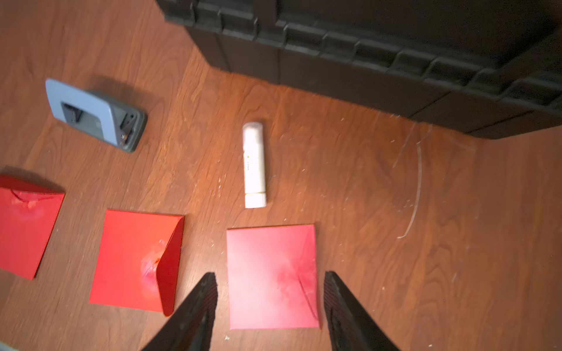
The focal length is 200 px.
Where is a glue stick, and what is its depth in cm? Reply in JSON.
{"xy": [254, 164], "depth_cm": 24.4}
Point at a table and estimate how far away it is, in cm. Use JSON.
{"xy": [364, 182], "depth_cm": 24.8}
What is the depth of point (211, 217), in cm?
25.7
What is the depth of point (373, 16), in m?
0.134
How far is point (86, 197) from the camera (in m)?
0.268
